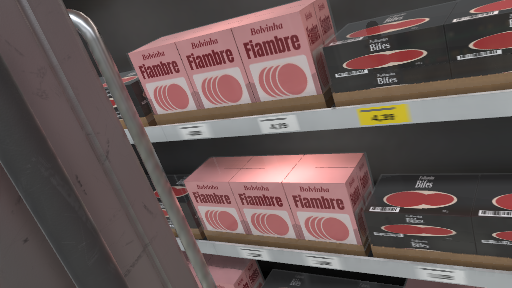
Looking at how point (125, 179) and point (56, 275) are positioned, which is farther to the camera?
point (125, 179)

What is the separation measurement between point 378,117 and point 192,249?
391mm

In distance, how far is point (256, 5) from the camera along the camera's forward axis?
1.090 m

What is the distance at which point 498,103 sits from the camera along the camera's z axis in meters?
0.658

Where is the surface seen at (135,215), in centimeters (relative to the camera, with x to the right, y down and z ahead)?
(-5.8, 3.4, 21.3)

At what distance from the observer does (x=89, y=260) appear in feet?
0.482

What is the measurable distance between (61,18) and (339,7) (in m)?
0.885

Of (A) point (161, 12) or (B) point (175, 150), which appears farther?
(B) point (175, 150)

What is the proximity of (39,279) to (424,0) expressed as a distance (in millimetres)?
908

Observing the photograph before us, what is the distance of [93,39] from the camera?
62.2 cm

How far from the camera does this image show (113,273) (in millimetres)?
154

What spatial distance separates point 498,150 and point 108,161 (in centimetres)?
97.8

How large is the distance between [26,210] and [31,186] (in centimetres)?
4.3

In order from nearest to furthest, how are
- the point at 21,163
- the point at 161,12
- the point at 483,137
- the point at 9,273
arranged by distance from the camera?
1. the point at 21,163
2. the point at 9,273
3. the point at 483,137
4. the point at 161,12

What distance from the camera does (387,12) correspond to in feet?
3.103

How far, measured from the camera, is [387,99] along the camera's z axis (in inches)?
30.16

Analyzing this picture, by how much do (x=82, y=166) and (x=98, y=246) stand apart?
0.172 feet

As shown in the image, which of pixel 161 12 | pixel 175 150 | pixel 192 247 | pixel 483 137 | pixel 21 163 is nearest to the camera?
pixel 21 163

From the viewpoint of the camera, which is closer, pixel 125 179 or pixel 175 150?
pixel 125 179

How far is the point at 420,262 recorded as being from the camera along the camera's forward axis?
34.81 inches

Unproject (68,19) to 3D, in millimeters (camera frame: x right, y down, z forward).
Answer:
(-79, -53, 189)

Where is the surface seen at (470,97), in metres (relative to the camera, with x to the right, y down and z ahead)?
(0.324, -0.070, 0.673)

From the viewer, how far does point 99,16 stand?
1.372m
